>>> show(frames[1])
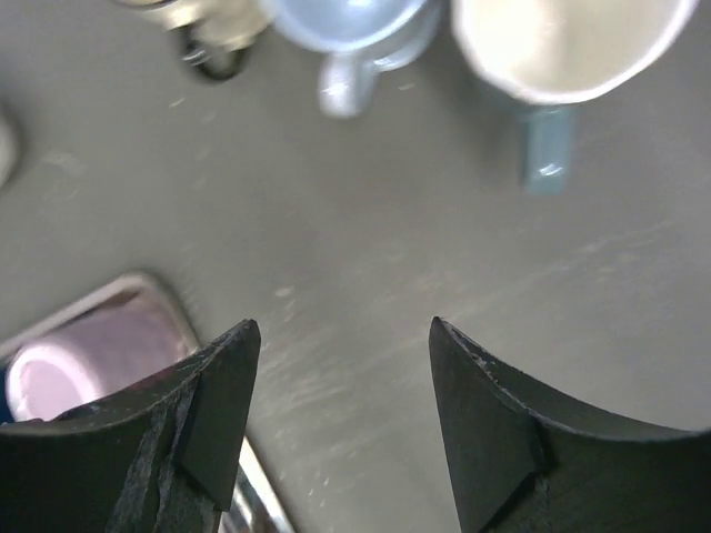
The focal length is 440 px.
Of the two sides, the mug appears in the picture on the right.
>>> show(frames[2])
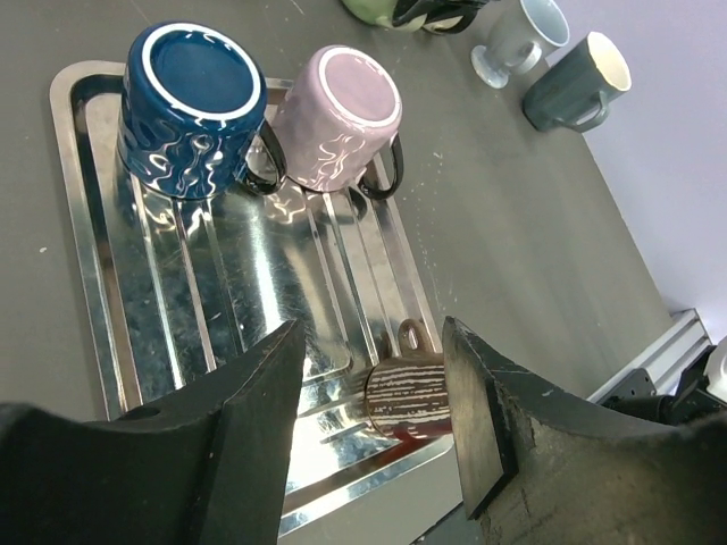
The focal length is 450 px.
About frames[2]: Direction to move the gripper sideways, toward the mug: left.
